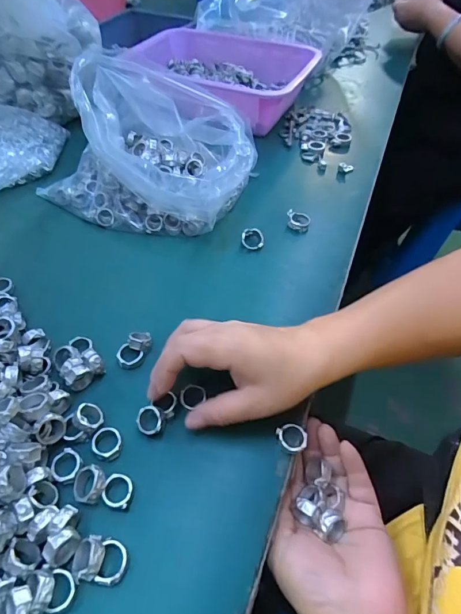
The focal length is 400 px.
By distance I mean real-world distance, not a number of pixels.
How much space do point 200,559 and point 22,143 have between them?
21.10 inches

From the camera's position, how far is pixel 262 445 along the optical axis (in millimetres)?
308

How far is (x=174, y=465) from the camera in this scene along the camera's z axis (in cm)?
29.5

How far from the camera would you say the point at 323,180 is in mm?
547

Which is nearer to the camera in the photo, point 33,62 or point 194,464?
point 194,464

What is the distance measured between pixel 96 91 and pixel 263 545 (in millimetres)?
466

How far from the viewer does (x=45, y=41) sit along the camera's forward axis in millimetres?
484

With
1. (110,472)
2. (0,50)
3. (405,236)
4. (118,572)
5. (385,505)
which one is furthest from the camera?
(405,236)

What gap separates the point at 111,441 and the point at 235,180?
28.0 cm

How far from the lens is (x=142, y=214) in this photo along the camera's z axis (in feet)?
1.500

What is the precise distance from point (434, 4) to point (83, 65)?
0.737m

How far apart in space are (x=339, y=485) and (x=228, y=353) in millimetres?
141

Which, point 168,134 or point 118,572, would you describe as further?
point 168,134

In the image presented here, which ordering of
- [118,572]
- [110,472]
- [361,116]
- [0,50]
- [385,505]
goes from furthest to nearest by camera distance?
[361,116]
[0,50]
[385,505]
[110,472]
[118,572]

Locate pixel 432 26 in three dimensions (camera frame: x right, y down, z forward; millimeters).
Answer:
(414, -578, 803)

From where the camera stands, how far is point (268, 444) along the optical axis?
30.8 cm

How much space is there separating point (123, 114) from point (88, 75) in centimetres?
11.8

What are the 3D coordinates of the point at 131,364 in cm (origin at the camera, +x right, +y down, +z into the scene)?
(-8.6, 4.9, 33.9)

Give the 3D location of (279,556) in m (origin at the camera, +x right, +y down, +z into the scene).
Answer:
(0.032, 0.165, 0.276)

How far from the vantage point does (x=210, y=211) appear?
0.424 meters

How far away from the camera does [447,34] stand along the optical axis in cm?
72.1

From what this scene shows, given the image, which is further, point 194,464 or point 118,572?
point 194,464

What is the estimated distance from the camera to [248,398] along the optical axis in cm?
28.8
